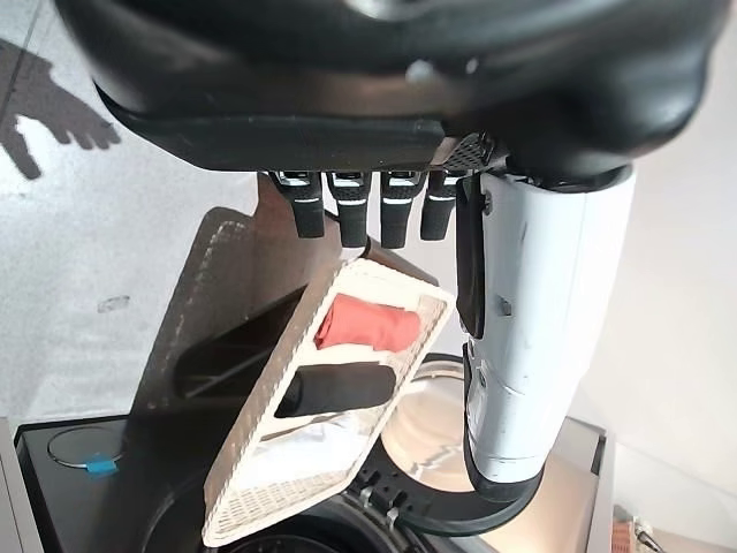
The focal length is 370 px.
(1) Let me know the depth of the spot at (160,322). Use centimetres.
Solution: 64.4
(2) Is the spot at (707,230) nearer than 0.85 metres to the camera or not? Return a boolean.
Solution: False
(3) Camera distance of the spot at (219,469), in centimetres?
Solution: 48.2
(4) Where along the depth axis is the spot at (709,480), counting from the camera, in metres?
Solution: 1.644
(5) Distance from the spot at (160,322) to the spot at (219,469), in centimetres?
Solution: 29.0
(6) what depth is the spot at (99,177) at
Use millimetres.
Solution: 523
